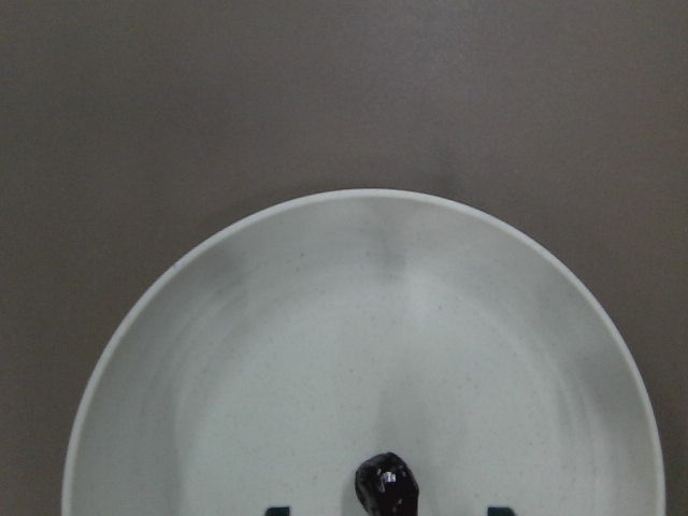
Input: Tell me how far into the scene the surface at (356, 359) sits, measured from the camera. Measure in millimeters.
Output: about 198 millimeters
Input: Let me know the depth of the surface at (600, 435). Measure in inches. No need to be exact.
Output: about 7 inches
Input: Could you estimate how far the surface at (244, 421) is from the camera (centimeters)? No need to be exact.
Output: about 19 centimeters
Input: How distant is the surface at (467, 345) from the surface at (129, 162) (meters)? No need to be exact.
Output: about 0.16 meters
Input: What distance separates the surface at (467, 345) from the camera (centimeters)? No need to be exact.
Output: about 20 centimeters
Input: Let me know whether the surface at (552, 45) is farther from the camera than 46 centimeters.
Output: no
